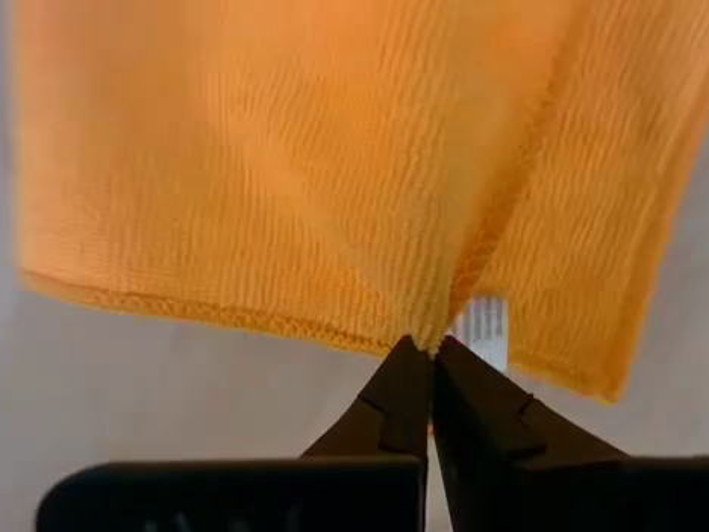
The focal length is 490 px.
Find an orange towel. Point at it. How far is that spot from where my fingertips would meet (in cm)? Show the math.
Where the fingertips would meet: at (425, 363), depth ≈ 11.0 cm
Orange towel: at (518, 134), depth ≈ 11.7 cm
Ahead = object depth - fingertip depth = 11.7 - 11.0 = 0.7 cm
Right of the fingertips ≈ 2.3 cm
Down from the fingertips ≈ -5.4 cm
Distance = sqrt(ahead^2 + right^2 + down^2) = sqrt(0.7^2 + 2.3^2 + (-5.4)^2) = 5.9 cm
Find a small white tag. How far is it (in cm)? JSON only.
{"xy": [482, 325], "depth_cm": 12.4}
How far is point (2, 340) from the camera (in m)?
0.15
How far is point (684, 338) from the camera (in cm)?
13.3
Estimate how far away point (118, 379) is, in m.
0.15
